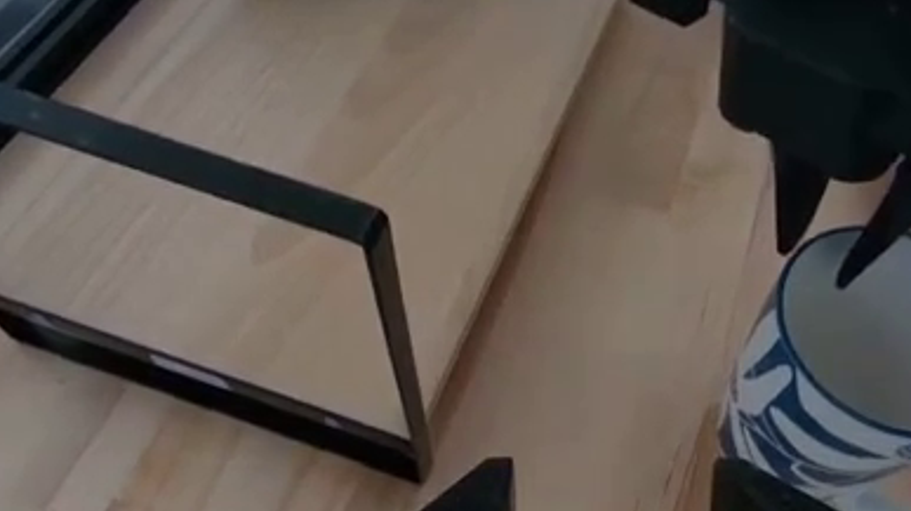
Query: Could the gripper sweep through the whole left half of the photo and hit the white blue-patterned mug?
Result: no
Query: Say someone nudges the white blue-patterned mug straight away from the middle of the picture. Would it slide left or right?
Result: right
